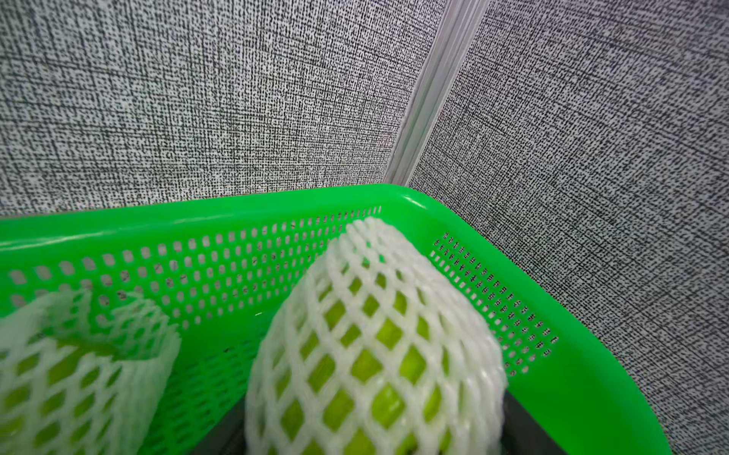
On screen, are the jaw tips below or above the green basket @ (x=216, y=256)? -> below
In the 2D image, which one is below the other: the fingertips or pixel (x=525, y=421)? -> pixel (x=525, y=421)
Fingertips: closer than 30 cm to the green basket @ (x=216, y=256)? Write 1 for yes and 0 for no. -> 1
